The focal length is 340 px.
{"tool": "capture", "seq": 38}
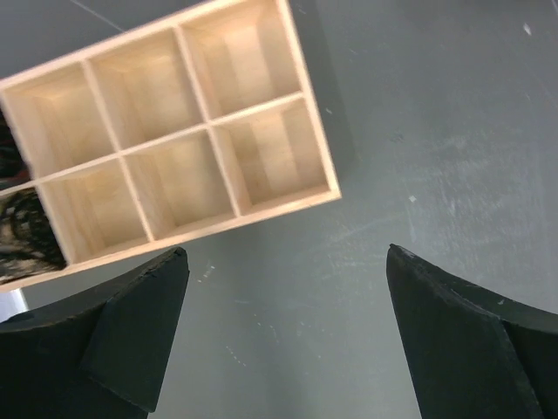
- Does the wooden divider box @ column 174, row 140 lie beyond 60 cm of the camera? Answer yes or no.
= No
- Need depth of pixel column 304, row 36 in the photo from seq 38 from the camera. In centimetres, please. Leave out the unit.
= 28.4
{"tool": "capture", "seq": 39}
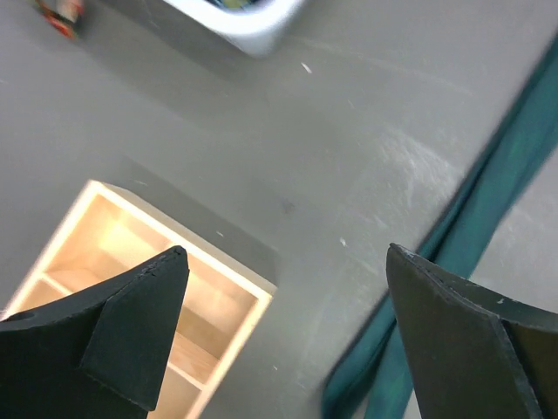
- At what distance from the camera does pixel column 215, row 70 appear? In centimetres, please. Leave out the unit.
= 31.5
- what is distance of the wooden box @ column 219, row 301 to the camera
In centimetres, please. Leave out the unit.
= 29.1
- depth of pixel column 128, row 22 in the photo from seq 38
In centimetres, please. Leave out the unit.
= 29.4
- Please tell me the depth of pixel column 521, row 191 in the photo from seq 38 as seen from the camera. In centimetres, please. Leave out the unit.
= 29.3
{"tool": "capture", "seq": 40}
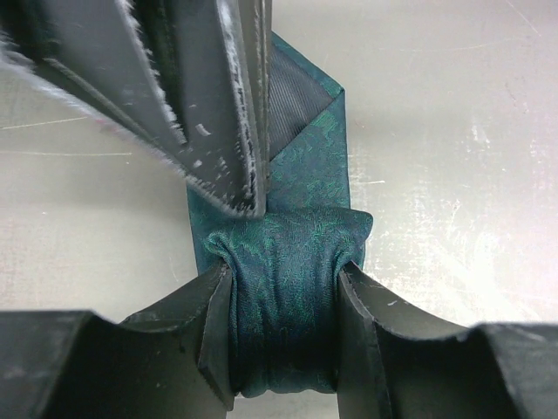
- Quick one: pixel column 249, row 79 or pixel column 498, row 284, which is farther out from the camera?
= pixel column 498, row 284
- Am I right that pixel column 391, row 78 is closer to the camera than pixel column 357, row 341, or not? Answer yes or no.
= No
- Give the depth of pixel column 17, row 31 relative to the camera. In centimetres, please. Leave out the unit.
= 7.5
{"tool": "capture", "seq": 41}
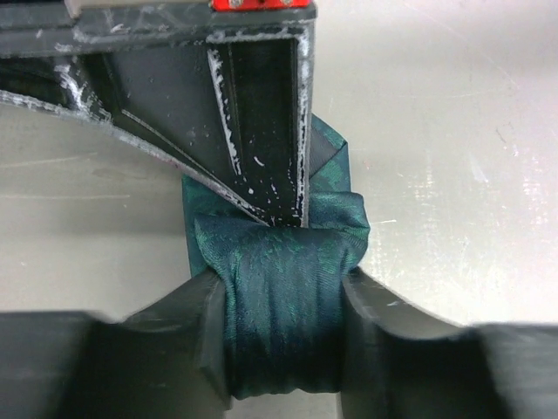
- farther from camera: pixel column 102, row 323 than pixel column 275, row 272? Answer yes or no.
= No
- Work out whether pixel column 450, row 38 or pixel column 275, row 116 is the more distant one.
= pixel column 450, row 38
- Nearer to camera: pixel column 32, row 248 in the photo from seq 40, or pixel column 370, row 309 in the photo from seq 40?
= pixel column 370, row 309 in the photo from seq 40
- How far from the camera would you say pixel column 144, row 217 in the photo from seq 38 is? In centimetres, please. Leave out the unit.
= 27.0
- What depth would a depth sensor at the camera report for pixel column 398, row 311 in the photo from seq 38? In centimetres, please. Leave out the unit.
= 13.3
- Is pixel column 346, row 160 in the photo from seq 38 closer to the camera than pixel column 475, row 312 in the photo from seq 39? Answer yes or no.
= No
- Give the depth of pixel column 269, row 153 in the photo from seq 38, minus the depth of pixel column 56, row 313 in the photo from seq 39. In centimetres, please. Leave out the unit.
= 22.6
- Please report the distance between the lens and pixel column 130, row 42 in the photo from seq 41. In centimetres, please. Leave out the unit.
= 7.1
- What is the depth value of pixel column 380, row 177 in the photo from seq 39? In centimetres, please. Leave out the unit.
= 29.7
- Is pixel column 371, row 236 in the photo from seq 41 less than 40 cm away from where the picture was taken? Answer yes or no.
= Yes
